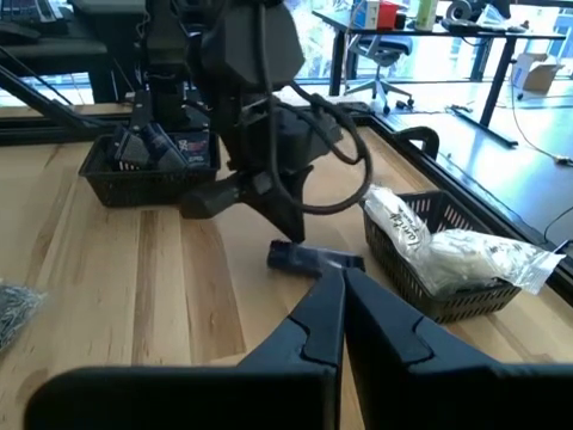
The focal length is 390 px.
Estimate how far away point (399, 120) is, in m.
3.165
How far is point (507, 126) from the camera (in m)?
3.192
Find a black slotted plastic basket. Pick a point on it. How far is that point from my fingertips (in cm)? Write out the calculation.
Where the fingertips would meet: at (348, 280), depth ≈ 10.9 cm
Black slotted plastic basket: at (129, 189), depth ≈ 44.9 cm
Ahead = object depth - fingertip depth = 44.9 - 10.9 = 34.0 cm
Right of the fingertips ≈ -22.2 cm
Down from the fingertips ≈ -4.8 cm
Distance = √(ahead² + right² + down²) = √(34.0² + (-22.2)² + (-4.8)²) = 40.9 cm
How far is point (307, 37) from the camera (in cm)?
334.8
